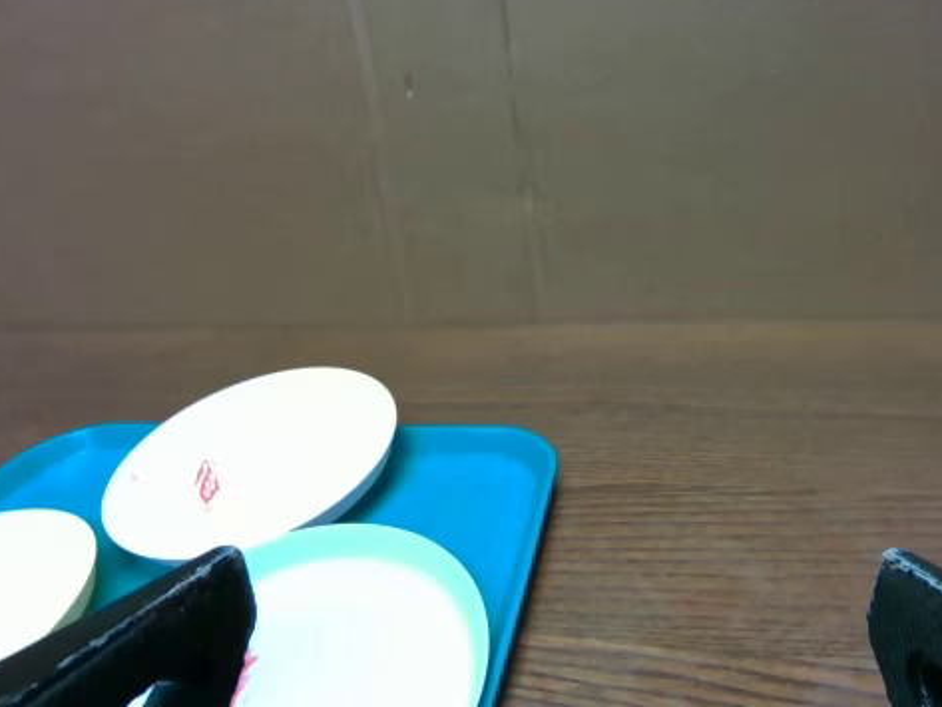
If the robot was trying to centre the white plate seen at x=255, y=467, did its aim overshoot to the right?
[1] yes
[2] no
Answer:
1
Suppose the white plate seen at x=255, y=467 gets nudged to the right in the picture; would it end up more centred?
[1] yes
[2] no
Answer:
1
